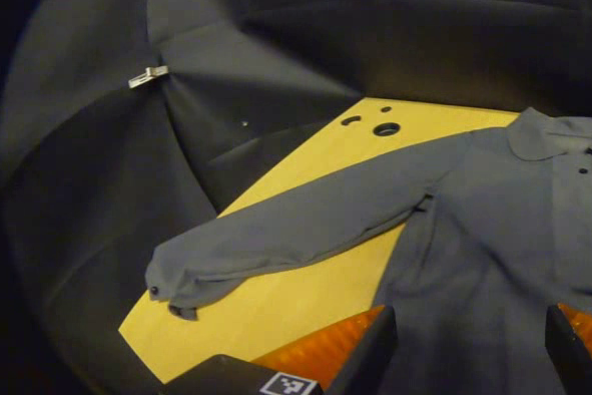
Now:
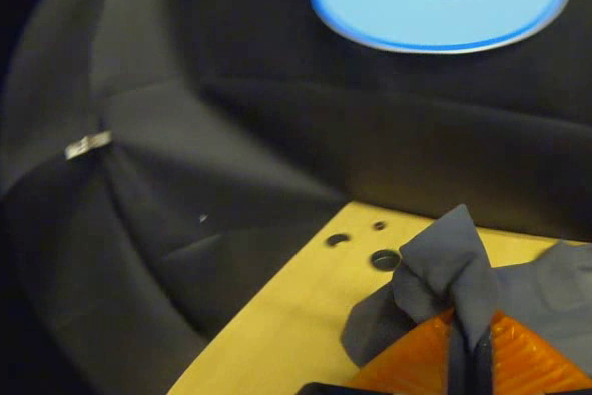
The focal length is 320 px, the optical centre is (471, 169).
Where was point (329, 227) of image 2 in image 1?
[345, 114]
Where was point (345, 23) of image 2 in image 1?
out of view
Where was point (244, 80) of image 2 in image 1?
[276, 11]
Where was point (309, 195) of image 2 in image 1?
[332, 95]
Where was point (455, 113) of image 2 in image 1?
[427, 7]
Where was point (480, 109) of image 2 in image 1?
[443, 2]
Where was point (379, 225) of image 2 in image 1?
[386, 109]
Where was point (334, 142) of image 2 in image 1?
[347, 45]
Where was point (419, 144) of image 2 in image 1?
[407, 36]
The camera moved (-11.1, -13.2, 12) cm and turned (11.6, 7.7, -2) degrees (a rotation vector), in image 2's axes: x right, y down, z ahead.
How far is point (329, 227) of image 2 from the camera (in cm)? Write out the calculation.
In image 1: (345, 114)
Lens distortion: too large to triangulate
Depth by eye ≈ 53.7 cm
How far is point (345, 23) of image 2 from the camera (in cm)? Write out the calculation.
In image 1: out of view, so can't triangulate
Depth by eye ≈ 32.0 cm
